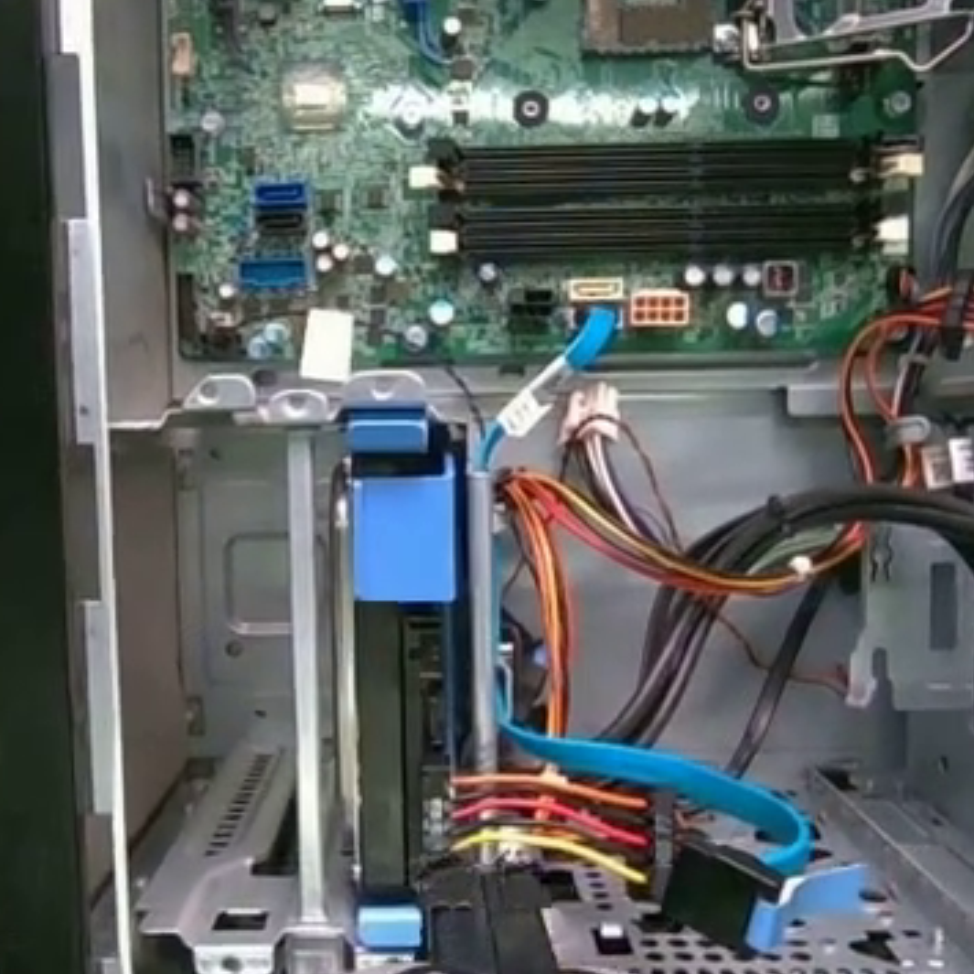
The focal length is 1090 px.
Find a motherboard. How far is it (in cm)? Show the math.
Position in the image: (467, 119)
Endpoints: (168, 98), (915, 98)
Apparent size = 915 - 168 = 747 px
Actual size: about 24.5 cm
Distance = focal length * actual size / apparent size = 1090 * 24.5 / 747 = 35.7 cm
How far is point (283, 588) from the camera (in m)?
0.390
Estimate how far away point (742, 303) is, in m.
0.357
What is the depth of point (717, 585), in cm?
32.1
